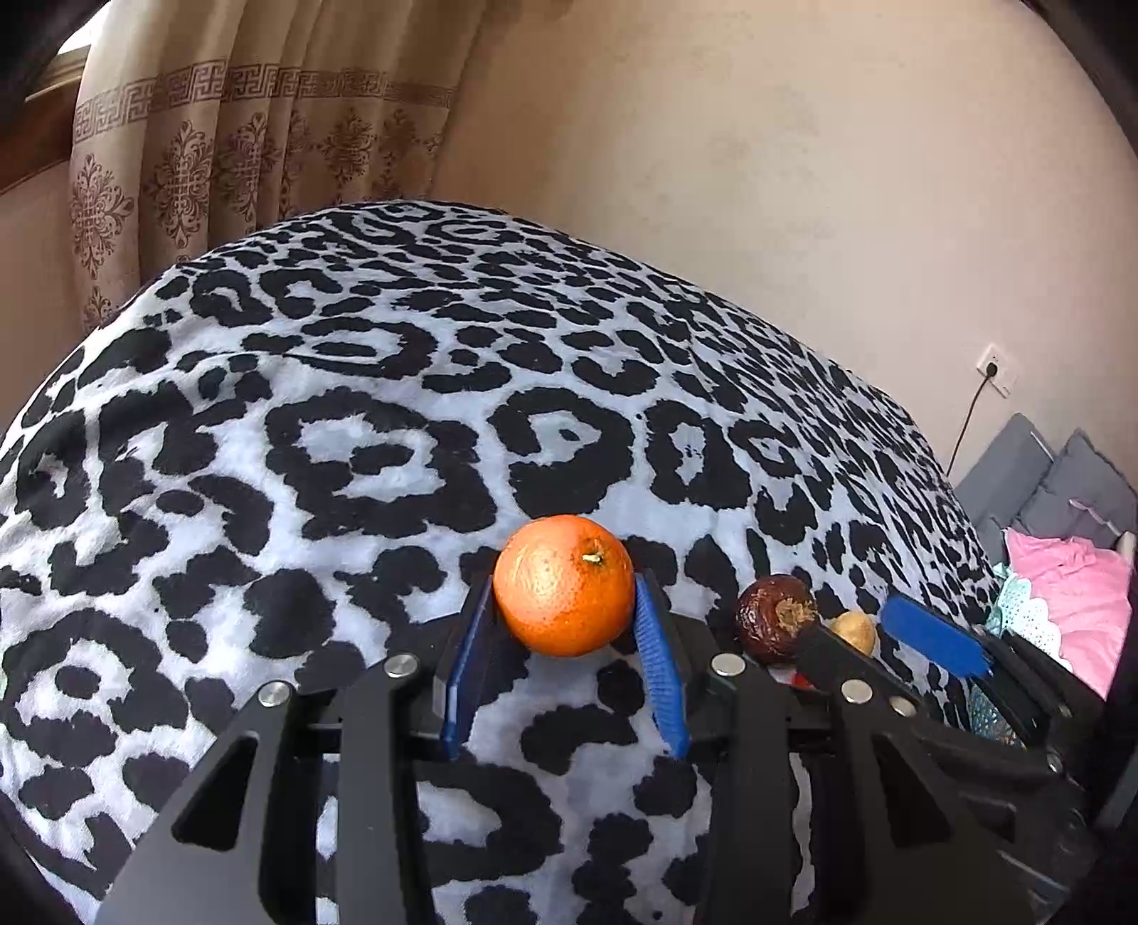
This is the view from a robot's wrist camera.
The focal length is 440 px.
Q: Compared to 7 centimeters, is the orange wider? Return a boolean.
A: false
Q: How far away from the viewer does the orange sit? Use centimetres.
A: 10.4 centimeters
